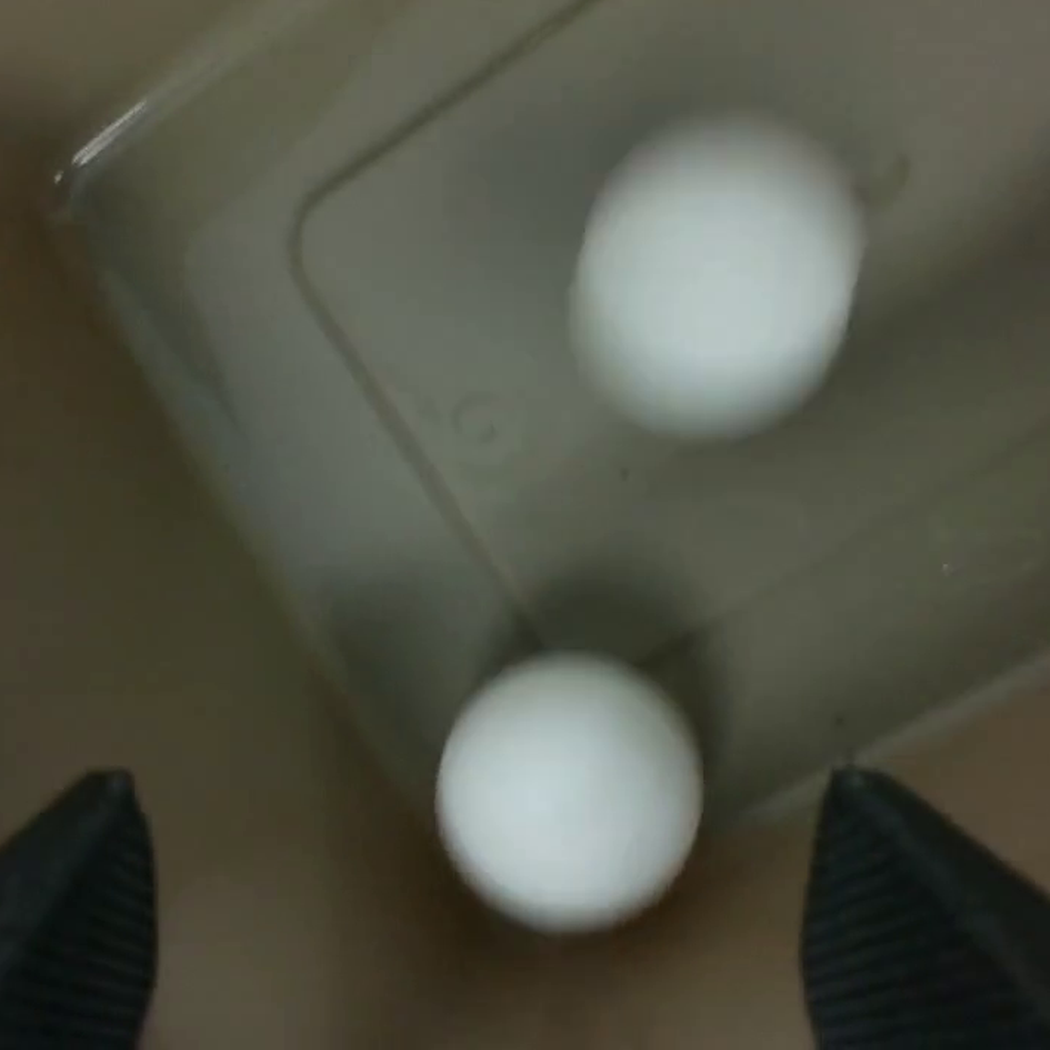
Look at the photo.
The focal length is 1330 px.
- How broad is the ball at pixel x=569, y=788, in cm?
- 4.8 centimetres
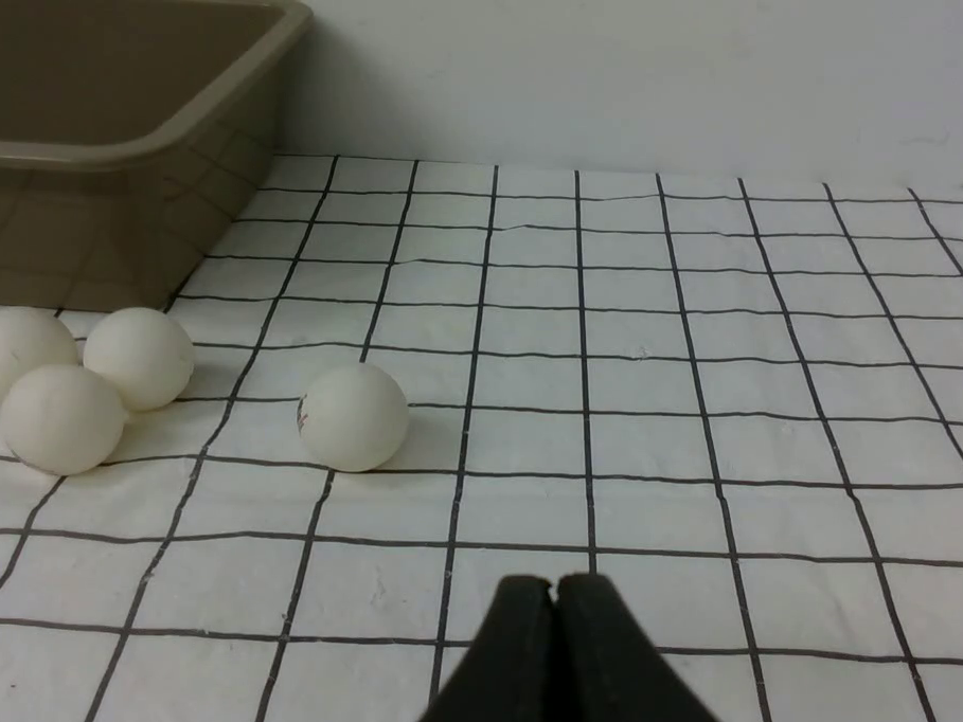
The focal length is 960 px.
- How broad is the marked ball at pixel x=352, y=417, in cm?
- 4.0 centimetres
